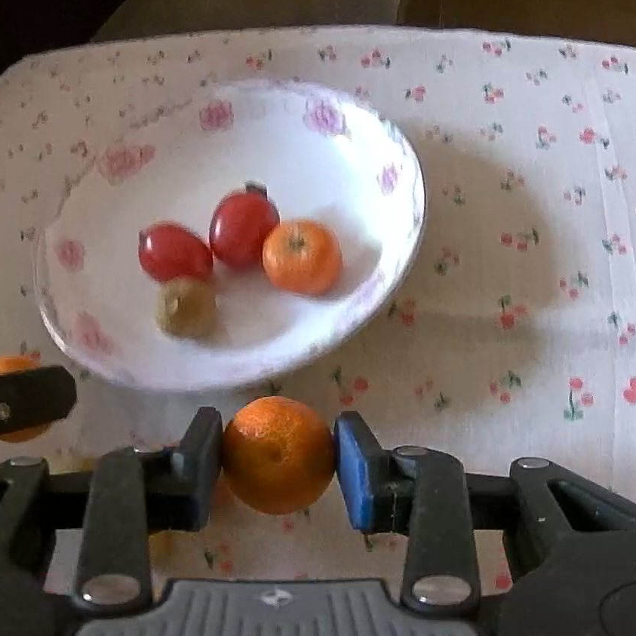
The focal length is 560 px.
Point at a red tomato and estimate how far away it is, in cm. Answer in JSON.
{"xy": [247, 216], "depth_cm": 25.1}
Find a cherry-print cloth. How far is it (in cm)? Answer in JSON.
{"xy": [594, 308], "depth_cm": 22.1}
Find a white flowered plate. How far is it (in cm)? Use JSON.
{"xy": [330, 161], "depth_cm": 28.6}
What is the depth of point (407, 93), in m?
0.327
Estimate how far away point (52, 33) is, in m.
0.562
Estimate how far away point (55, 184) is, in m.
0.345
